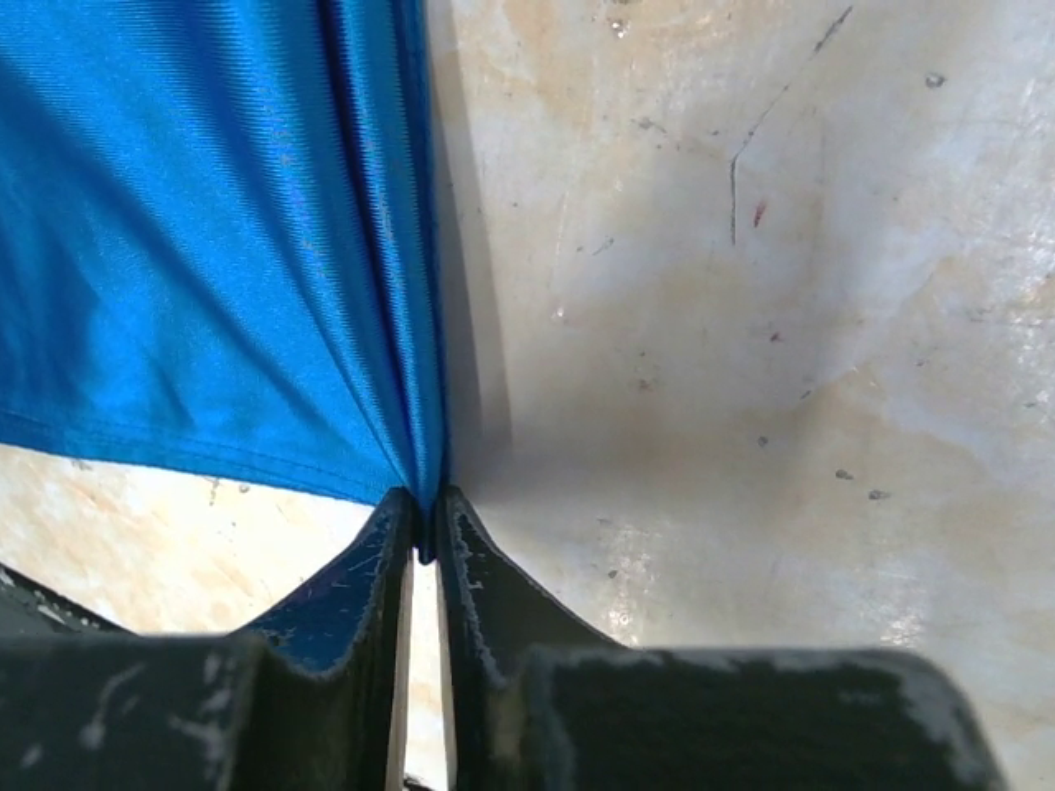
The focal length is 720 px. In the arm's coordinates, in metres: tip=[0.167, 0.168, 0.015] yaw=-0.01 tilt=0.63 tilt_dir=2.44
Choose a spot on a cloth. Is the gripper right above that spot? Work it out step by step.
Cloth: pixel (98, 190)
Spot straight below the gripper: (439, 485)
Offset right in the picture ≈ -0.085 m
Offset up in the picture ≈ 0.055 m
Picture right, in the arm's axes = (cos(yaw), sin(yaw)) = (cos(-0.01), sin(-0.01)) = (1.000, -0.010)
Picture up, in the arm's axes = (-sin(yaw), cos(yaw)) = (0.010, 1.000)
Move = offset right · picture right + offset up · picture up = -0.085 · (1.000, -0.010) + 0.055 · (0.010, 1.000) = (-0.084, 0.056) m
Goal = tip + move = (0.167, 0.168) + (-0.084, 0.056) = (0.083, 0.224) m
Distance to move = √((-0.084)² + 0.056²) = 0.101 m
Lined up (within 0.02 m)? 0.101 ≥ 0.02, so no
